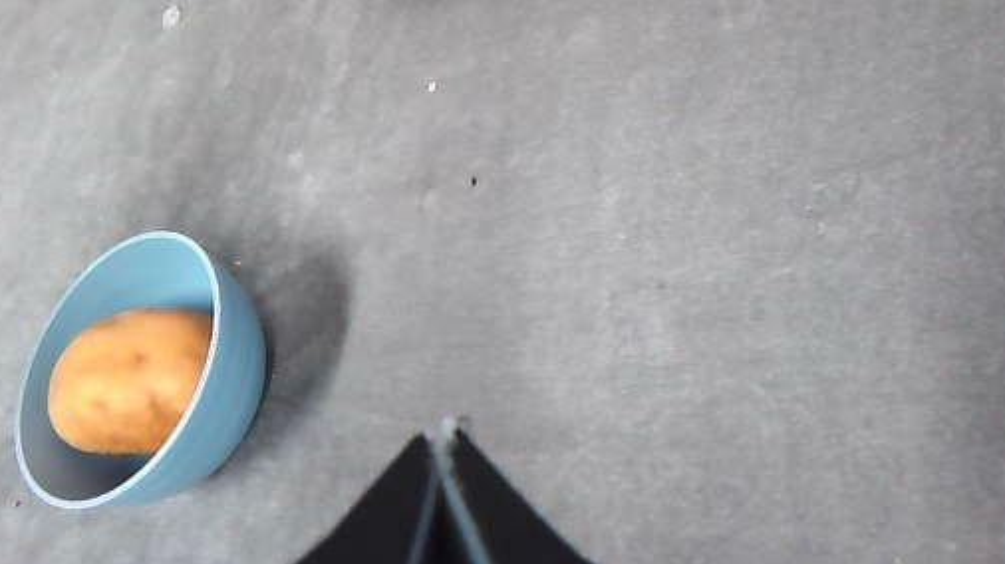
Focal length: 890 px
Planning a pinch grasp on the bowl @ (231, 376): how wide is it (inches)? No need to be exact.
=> about 5 in
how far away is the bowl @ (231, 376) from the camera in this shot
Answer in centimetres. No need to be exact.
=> about 35 cm
